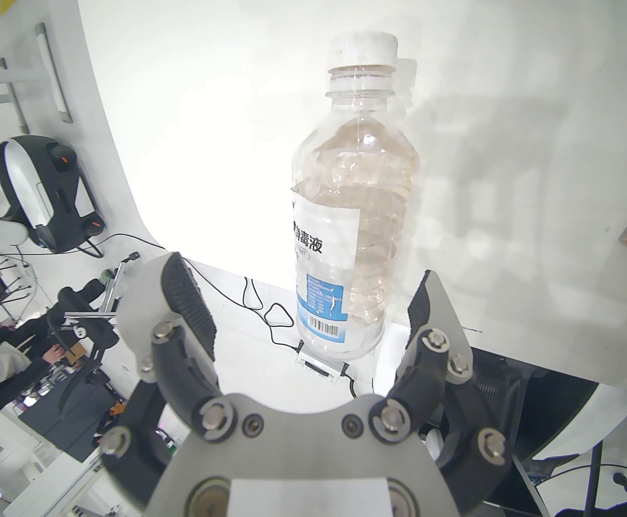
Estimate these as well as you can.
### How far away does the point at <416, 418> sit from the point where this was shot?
6.2 centimeters

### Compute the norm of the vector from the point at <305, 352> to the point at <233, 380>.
98.3 centimeters

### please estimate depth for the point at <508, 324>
16.2 centimeters

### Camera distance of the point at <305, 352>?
121.3 centimeters

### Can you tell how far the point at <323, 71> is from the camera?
13.4 centimeters

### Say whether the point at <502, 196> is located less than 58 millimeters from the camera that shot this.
no

